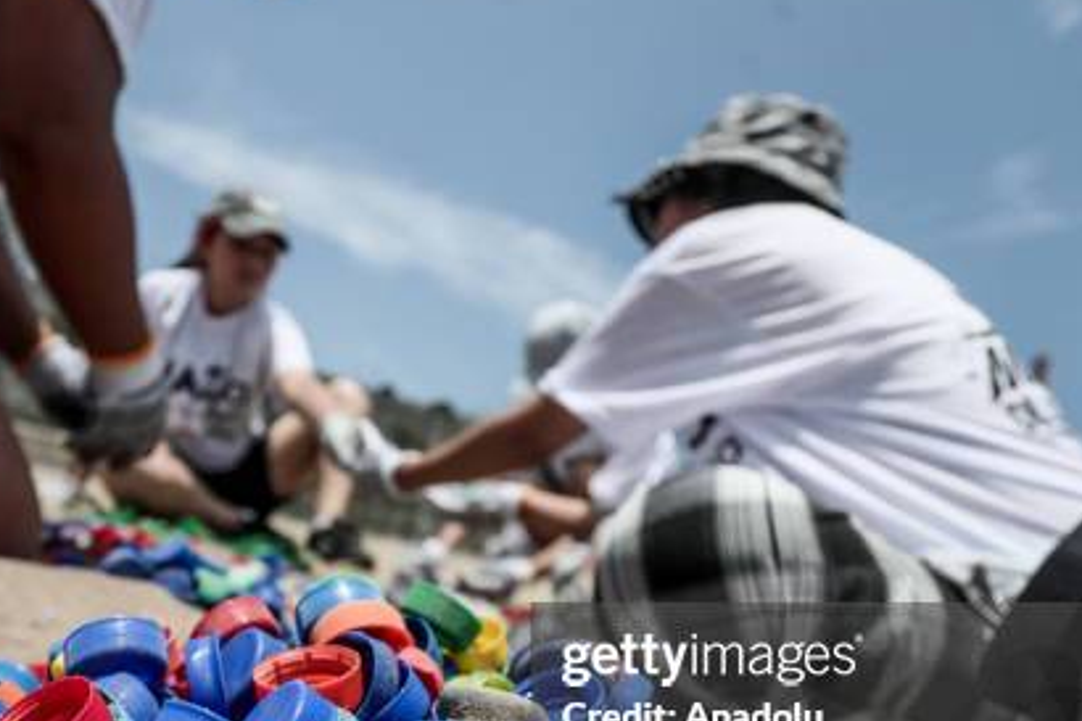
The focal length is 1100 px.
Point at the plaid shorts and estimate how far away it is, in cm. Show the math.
Location: (790, 566)
Edges: (626, 503), (975, 666)
Size in the image = sqrt((975 - 626)^2 + (666 - 503)^2) = 385 px
Real size ≈ 37.0 cm
Distance = focal length * real size / size in the image = 1100 * 37.0 / 385 = 105.7 cm
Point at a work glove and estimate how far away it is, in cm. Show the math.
Location: (125, 410)
Edges: (93, 460), (157, 352)
Size in the image = sqrt((157 - 93)^2 + (460 - 352)^2) = 126 px
Real size ≈ 16.9 cm
Distance = focal length * real size / size in the image = 1100 * 16.9 / 126 = 147.5 cm
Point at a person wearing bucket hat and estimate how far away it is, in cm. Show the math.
Location: (795, 413)
Edges: (621, 291), (1027, 577)
Size in the image = sqrt((1027 - 621)^2 + (577 - 291)^2) = 497 px
Real size ≈ 51.4 cm
Distance = focal length * real size / size in the image = 1100 * 51.4 / 497 = 113.8 cm
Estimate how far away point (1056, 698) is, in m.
0.902
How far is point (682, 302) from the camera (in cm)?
124.2
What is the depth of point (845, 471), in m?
1.135
